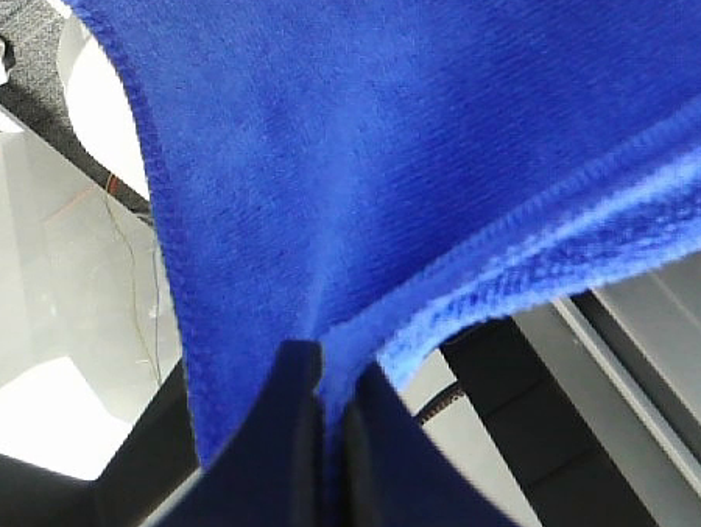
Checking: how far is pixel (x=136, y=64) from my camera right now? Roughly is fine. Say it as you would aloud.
sixteen centimetres
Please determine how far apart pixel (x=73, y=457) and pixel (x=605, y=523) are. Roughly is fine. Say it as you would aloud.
sixty-one centimetres
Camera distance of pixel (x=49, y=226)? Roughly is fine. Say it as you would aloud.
eighty-two centimetres
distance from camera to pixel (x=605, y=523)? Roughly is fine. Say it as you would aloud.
twenty-nine centimetres
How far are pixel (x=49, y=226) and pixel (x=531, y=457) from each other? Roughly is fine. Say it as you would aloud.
sixty-five centimetres
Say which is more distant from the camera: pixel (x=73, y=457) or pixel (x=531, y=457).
pixel (x=73, y=457)
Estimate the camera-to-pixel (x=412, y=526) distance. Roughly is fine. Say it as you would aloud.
seven centimetres
